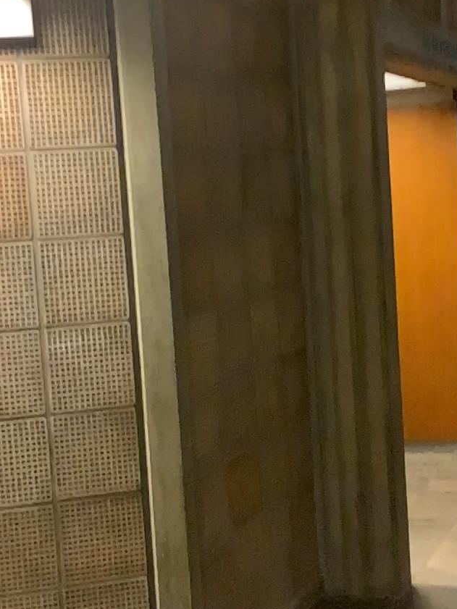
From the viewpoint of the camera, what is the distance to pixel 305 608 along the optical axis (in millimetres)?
4275

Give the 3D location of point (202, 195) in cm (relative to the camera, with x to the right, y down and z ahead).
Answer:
(-8, -34, 365)

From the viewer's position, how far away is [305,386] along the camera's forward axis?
4.42 metres

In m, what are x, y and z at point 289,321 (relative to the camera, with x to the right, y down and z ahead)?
(0.23, 0.06, 4.39)

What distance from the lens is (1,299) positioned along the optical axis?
3.30 metres

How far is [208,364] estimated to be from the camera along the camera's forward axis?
3.68 metres

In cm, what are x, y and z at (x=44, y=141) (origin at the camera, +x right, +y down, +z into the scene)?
(-52, -46, 328)

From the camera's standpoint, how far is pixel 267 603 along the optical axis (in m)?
4.10

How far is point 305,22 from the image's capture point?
4405 millimetres

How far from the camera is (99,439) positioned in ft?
11.1

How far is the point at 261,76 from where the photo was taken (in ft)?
13.6

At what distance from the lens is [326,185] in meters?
4.30
